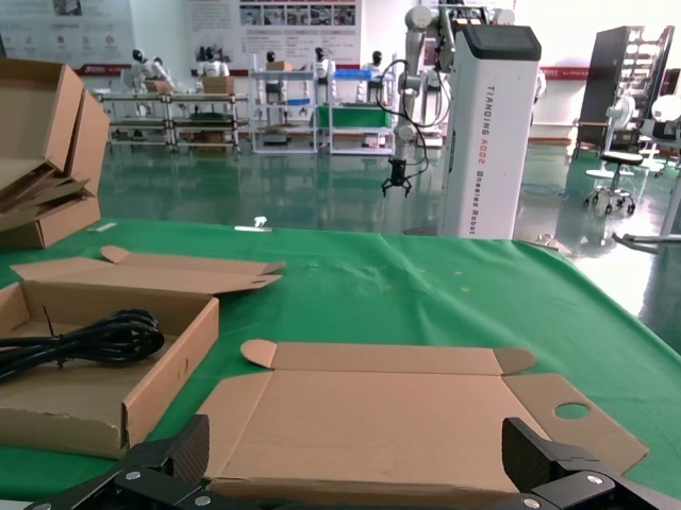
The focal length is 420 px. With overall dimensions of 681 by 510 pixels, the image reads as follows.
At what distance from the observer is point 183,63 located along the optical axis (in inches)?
233.77

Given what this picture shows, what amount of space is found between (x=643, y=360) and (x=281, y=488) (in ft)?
1.373

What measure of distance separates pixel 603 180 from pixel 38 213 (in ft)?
14.990

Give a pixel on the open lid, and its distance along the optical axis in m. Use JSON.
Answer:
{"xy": [394, 414], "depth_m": 0.349}

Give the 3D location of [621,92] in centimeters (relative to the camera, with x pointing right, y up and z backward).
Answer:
(290.5, 170.6, -428.3)

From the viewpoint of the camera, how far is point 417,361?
441 mm

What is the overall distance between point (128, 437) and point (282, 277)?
35.1 centimetres

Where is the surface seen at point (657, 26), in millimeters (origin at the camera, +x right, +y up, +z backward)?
(3151, 2315, -4135)

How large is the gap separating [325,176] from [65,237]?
3991 mm

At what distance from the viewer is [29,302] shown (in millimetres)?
506

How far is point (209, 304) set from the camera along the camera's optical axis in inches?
17.98

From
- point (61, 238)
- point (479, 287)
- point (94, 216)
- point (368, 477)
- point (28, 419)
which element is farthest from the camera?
point (94, 216)

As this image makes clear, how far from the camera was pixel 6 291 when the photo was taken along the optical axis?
0.483 m

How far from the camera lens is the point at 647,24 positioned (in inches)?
162.86

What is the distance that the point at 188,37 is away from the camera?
5853 mm

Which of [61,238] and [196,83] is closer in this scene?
[61,238]

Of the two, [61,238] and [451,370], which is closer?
[451,370]

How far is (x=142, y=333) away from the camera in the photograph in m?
0.435
